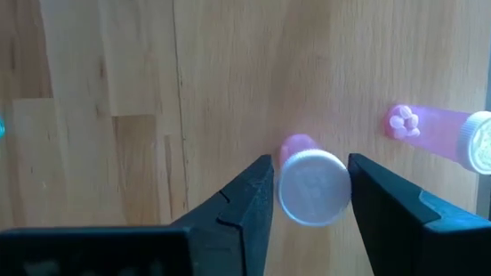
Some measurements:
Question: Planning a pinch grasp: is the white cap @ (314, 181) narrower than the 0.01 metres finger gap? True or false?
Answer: False.

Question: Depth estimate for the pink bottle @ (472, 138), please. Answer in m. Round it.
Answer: Its depth is about 0.12 metres.

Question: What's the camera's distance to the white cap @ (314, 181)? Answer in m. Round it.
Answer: The camera is 0.10 metres from the white cap @ (314, 181).

